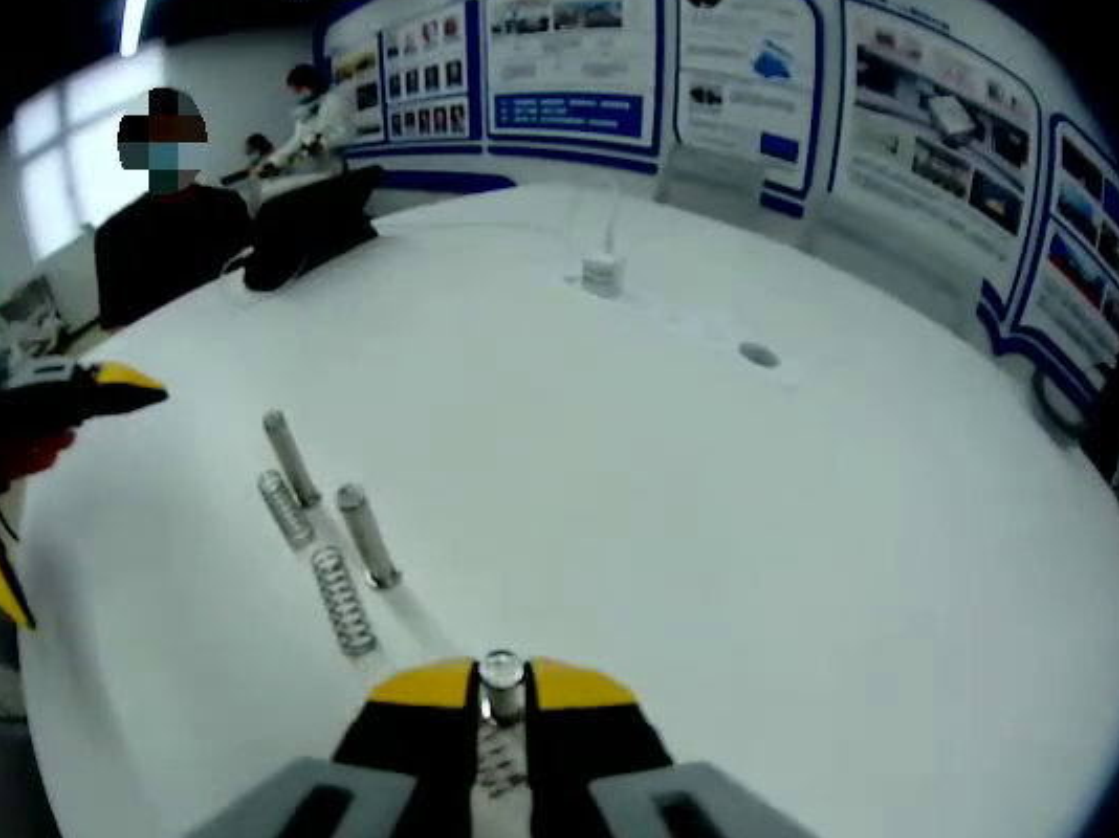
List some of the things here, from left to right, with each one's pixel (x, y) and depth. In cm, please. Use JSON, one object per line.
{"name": "metal spring", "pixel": [290, 516], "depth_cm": 21.1}
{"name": "black laptop", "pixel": [298, 231], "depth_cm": 48.2}
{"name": "metal spring", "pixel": [350, 625], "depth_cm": 17.0}
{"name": "metal spring", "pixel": [499, 772], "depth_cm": 13.0}
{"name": "white plastic device", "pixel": [602, 273], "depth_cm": 39.1}

